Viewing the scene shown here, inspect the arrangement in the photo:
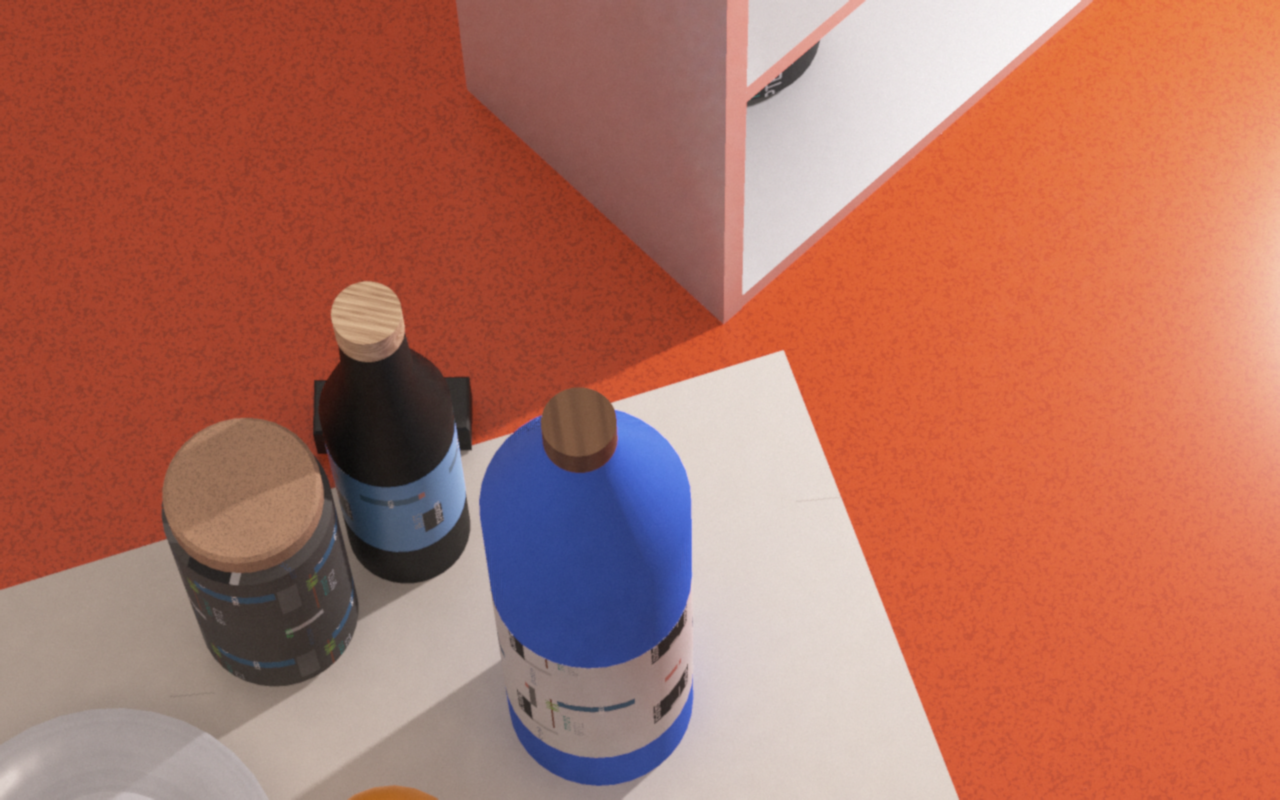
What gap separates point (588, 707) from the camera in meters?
1.494

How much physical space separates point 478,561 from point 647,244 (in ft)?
0.613

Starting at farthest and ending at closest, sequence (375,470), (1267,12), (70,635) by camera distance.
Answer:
(1267,12), (70,635), (375,470)

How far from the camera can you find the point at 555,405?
1.331m

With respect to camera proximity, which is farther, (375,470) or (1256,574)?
(1256,574)

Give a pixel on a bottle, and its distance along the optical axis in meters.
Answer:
(392, 443), 1.501 meters

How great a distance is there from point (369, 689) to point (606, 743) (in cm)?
13.8

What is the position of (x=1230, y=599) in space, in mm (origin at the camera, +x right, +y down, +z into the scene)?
(284, 96, 1625)

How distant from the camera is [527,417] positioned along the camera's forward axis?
5.489 feet

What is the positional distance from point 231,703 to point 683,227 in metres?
0.316

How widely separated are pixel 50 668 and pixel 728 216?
39.0cm

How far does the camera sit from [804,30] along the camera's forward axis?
1.514 m

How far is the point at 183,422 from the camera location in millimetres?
1675

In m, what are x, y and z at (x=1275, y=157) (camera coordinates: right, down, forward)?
(0.325, -0.124, 1.728)

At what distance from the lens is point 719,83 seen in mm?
1487

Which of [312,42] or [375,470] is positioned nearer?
[375,470]

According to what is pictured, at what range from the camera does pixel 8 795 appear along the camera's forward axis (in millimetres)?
1581

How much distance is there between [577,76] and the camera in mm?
1617
